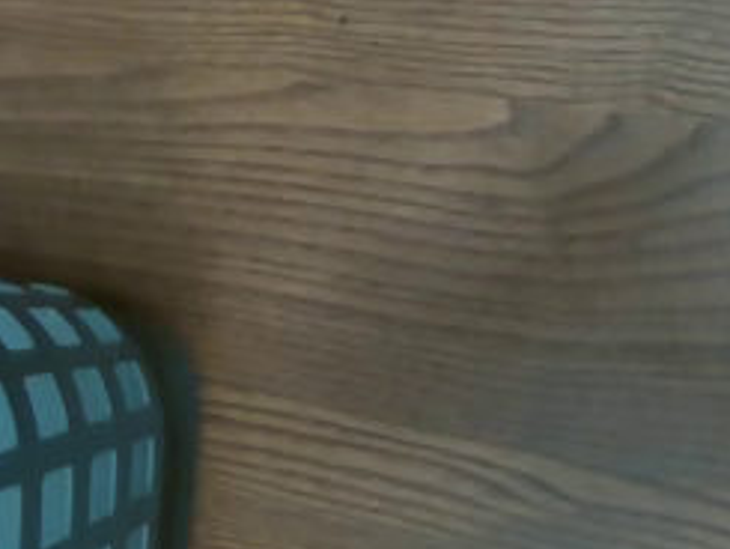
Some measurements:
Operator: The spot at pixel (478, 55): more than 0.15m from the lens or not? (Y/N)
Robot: Y.
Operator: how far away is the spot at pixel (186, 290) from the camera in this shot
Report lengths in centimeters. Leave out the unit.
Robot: 40.0
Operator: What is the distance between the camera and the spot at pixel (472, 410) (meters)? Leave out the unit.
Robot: 0.351
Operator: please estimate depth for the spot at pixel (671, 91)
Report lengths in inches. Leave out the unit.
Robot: 12.3
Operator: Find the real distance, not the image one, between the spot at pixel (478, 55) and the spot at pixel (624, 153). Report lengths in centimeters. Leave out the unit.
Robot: 6.4
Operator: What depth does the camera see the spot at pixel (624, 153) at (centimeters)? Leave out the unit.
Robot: 32.2
